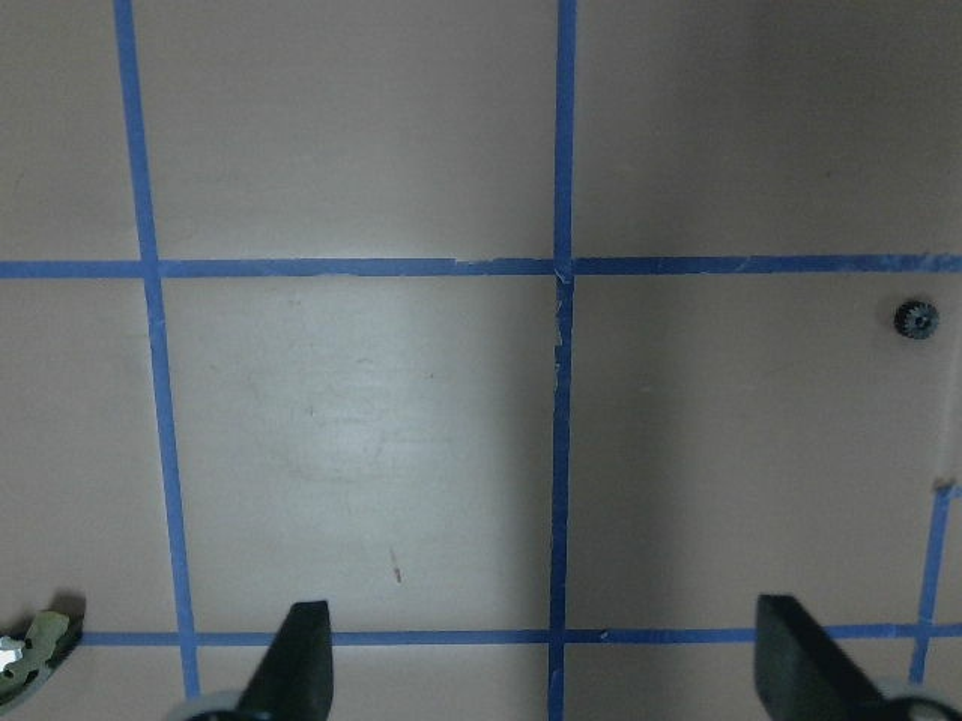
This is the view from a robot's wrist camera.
L/R of the small black gear w.r.t. gripper: right
the small black gear z distance from camera (cm): 40.4
the small black gear vertical alignment error from the gripper axis, hand camera (cm): 5.7 up
